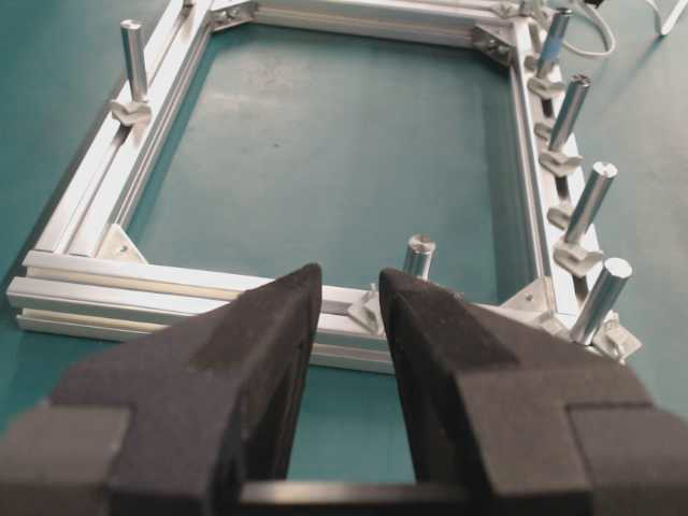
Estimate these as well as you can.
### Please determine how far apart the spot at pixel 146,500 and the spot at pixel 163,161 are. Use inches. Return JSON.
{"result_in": 16.2}

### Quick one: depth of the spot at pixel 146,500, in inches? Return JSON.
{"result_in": 2.5}

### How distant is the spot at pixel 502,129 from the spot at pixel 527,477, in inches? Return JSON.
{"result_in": 18.5}

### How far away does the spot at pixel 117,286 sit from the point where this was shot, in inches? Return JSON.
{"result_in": 13.9}

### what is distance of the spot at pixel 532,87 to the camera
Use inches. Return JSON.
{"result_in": 19.4}

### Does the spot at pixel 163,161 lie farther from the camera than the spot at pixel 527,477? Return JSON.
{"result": true}

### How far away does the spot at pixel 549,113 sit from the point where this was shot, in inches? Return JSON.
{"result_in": 19.2}

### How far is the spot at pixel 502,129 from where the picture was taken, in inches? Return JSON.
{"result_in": 20.0}

